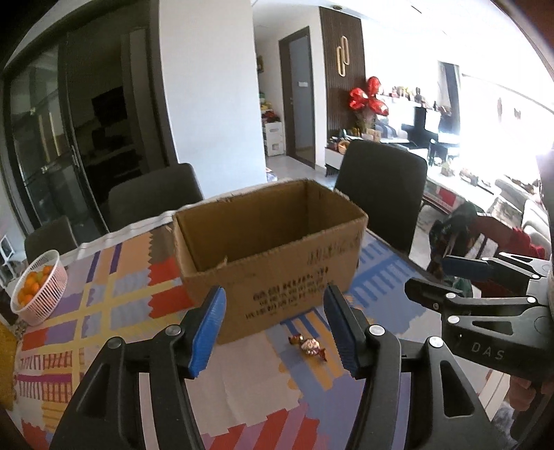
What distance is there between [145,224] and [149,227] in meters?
0.038

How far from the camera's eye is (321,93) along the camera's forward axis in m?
2.129

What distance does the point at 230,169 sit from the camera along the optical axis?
1413 mm

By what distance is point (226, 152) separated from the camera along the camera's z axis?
1.332 metres

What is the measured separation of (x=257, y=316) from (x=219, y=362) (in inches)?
3.61

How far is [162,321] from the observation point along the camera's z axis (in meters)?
0.310

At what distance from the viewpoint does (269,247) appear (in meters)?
0.401

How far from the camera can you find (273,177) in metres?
2.134

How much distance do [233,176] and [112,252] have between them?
1.090 m

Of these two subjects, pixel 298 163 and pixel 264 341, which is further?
pixel 298 163

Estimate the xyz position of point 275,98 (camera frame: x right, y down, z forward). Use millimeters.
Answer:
(26, -2416, 3191)

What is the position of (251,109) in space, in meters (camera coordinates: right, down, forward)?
(-0.149, -0.837, 1.235)

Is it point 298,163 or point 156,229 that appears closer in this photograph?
point 156,229

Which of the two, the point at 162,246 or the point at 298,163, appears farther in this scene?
the point at 298,163

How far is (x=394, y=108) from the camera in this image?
8.154ft

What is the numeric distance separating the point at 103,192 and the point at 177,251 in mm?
3535

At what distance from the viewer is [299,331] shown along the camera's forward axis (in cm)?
29.3
